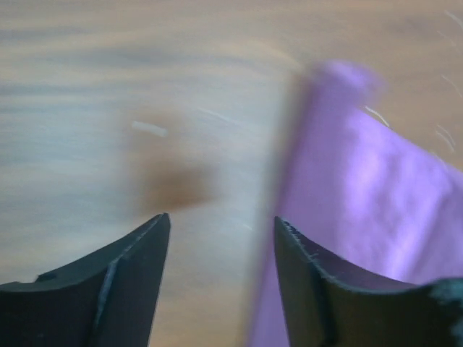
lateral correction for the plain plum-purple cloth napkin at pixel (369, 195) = 12.9 cm to the right
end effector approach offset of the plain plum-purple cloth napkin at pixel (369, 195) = 7.5 cm
